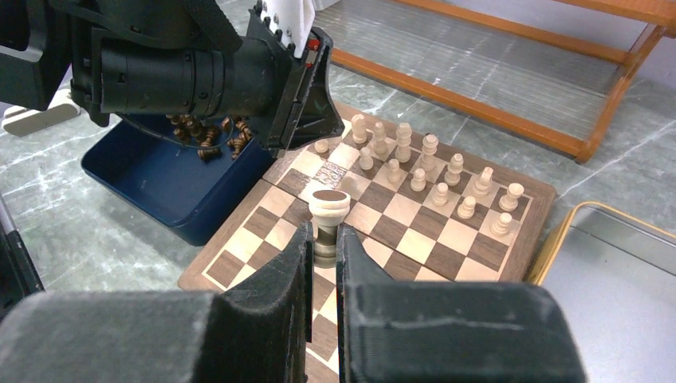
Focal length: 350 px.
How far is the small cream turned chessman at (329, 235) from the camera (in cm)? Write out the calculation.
Actual size ≈ 3.1 cm
Endpoints: (329, 190), (329, 266)
Apparent size = 266 − 190 = 76 px
Depth = focal length × actual size / apparent size = 350 × 3.1 / 76 = 14.3 cm
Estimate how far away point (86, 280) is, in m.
0.395
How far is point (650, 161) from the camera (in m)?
0.388
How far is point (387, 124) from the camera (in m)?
0.427
